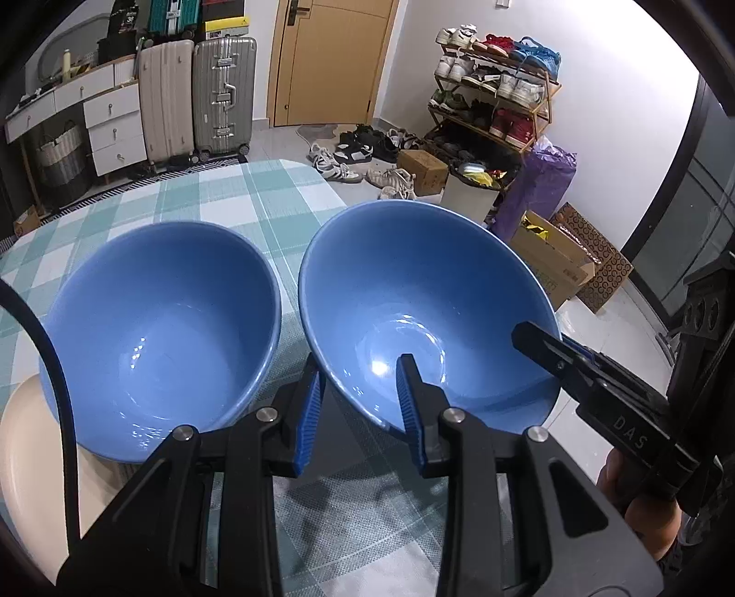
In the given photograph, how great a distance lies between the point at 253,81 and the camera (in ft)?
3.74

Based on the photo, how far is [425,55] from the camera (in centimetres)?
153.2

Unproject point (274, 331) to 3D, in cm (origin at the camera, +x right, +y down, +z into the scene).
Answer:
(-4.0, 2.1, 12.7)

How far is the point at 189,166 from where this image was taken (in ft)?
4.18

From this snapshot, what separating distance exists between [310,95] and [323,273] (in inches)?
89.02

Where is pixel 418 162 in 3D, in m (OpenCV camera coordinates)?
(0.298, -0.630, 1.322)

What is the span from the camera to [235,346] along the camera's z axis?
0.18 metres

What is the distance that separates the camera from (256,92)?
5.179 ft

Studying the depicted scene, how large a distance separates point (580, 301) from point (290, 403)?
62.38 inches

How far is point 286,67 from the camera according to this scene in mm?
1536

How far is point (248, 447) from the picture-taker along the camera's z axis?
6.1 cm

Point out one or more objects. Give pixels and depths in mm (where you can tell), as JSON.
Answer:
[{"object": "shoe rack", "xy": [492, 105], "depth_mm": 1150}, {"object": "checked tablecloth", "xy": [221, 197], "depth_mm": 351}, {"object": "cream plate", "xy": [27, 441]}]

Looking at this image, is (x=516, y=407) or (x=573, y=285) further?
(x=573, y=285)

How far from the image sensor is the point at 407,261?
0.20m

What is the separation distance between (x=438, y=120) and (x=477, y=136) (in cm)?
33.4

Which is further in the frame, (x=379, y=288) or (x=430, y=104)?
(x=430, y=104)

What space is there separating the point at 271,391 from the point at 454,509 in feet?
0.57

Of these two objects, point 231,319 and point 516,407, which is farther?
point 231,319
